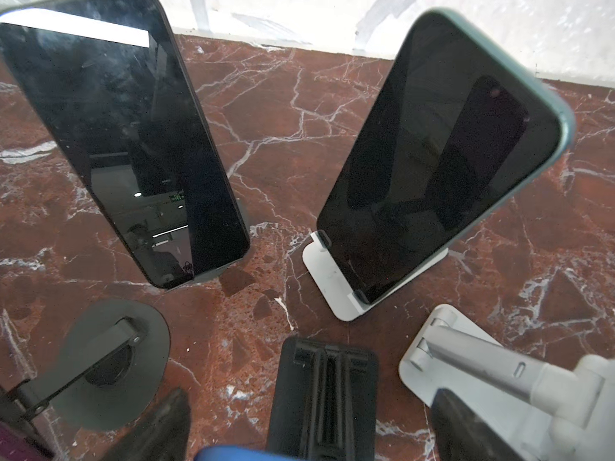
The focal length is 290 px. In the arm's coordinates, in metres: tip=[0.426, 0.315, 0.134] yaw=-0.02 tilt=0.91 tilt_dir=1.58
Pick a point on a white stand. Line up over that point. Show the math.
White stand: pixel (338, 293)
Going straight down, the gripper lands at: (314, 395)
Error right in the image ≈ 0.017 m
Error up in the image ≈ 0.064 m
Image right, in the arm's axes = (cos(yaw), sin(yaw)) = (cos(-0.02), sin(-0.02)) = (1.000, -0.020)
Image up, in the arm's axes = (-sin(yaw), cos(yaw)) = (0.020, 1.000)
Move = error right × image right + error up × image up = 0.017 × (1.000, -0.020) + 0.064 × (0.020, 1.000) = (0.018, 0.064) m
New position = tip + move = (0.426, 0.315) + (0.018, 0.064) = (0.444, 0.379) m
Distance to move = √(0.018² + 0.064²) = 0.066 m
Lined up before the move (within 0.02 m)? 0.066 ≥ 0.02, so no
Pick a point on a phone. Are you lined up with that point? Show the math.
Phone: pixel (86, 48)
Going straight down, the gripper lands at: (314, 395)
Error right in the image ≈ -0.102 m
Error up in the image ≈ 0.132 m
Image right, in the arm's axes = (cos(yaw), sin(yaw)) = (cos(-0.02), sin(-0.02)) = (1.000, -0.020)
Image up, in the arm's axes = (-sin(yaw), cos(yaw)) = (0.020, 1.000)
Move = error right × image right + error up × image up = -0.102 × (1.000, -0.020) + 0.132 × (0.020, 1.000) = (-0.099, 0.134) m
New position = tip + move = (0.426, 0.315) + (-0.099, 0.134) = (0.327, 0.449) m
Distance to move = √((-0.099)² + 0.134²) = 0.167 m
Lined up (within 0.02 m)? 0.167 ≥ 0.02, so no
